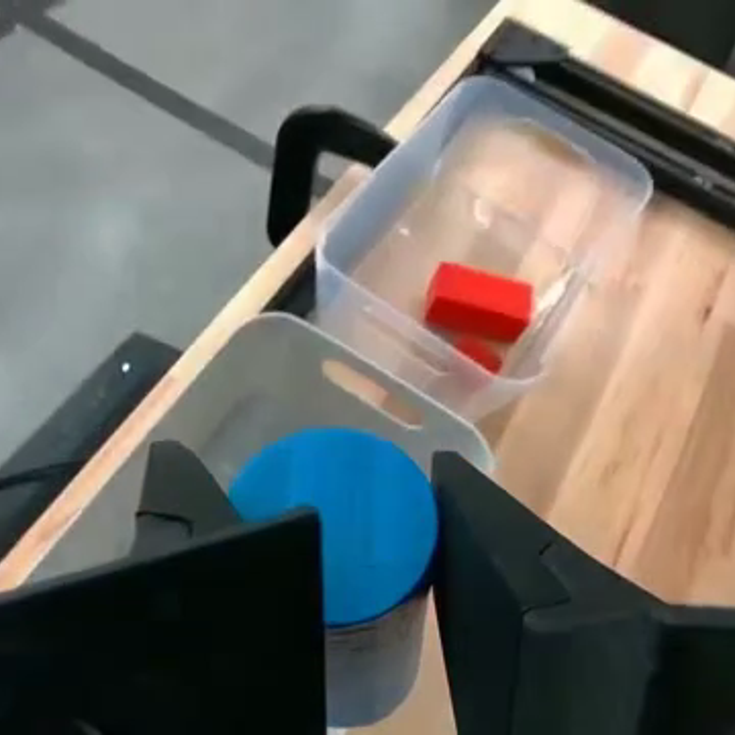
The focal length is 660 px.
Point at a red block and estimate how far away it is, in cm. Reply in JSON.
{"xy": [480, 303], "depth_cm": 40.2}
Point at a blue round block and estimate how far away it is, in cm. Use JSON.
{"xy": [335, 470], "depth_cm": 9.4}
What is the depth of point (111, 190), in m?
1.546
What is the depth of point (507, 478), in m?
0.385
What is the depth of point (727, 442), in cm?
42.0
